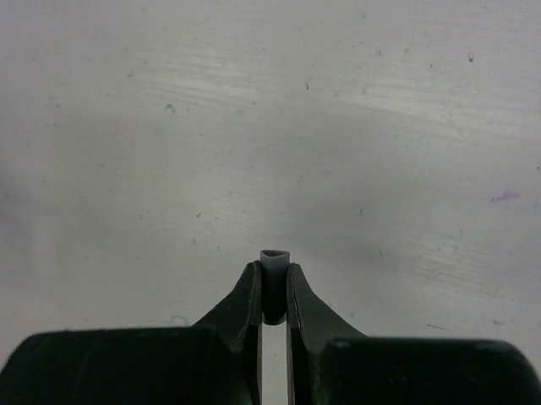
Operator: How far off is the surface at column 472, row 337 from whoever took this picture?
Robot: 19 cm
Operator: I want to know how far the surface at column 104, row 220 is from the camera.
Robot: 23 cm
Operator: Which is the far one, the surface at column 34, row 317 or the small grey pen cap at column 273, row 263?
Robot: The surface at column 34, row 317
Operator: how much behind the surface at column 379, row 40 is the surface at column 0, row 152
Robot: 8 cm
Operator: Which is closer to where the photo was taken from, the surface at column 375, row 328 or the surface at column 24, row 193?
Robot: The surface at column 375, row 328
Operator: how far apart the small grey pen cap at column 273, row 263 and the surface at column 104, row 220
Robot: 16 cm
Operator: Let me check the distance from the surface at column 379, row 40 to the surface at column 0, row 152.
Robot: 27 cm
